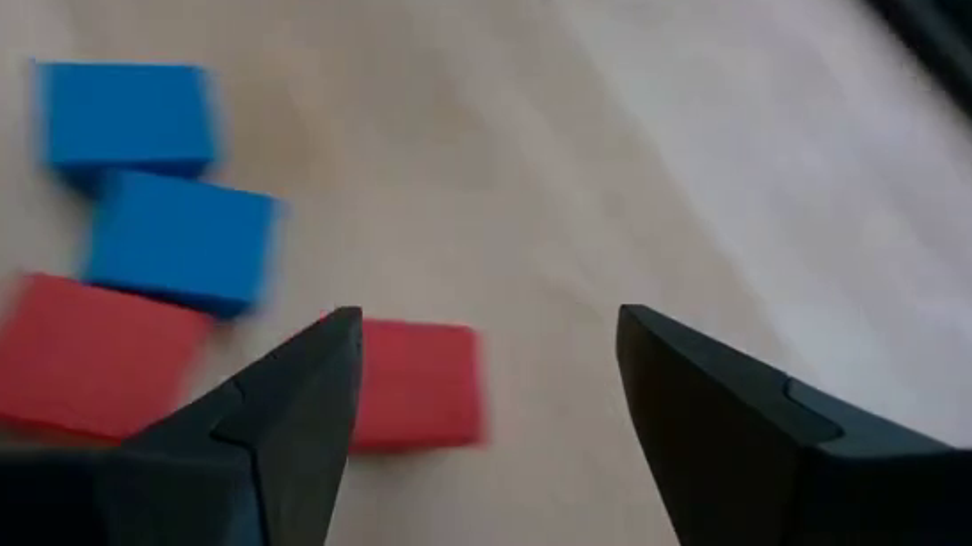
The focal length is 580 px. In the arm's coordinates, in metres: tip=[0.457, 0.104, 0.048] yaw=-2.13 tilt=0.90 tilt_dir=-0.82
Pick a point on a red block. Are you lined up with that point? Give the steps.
Red block: at (420, 385)
Going straight down, the gripper lands at: (434, 374)
Error right in the picture ≈ -0.004 m
Error up in the picture ≈ -0.003 m
Picture right, in the arm's axes = (cos(yaw), sin(yaw)) = (cos(-2.13), sin(-2.13)) = (-0.531, -0.848)
Picture up, in the arm's axes = (-sin(yaw), cos(yaw)) = (0.848, -0.531)
Move = error right · picture right + error up · picture up = -0.004 · (-0.531, -0.848) + (-0.003) · (0.848, -0.531) = (0.000, 0.005) m
Target = tip + move = (0.457, 0.104) + (0.000, 0.005) = (0.457, 0.109) m
Length of the move = √(0.000² + 0.005²) = 0.005 m
Lined up (within 0.02 m)? 0.005 < 0.02, so yes
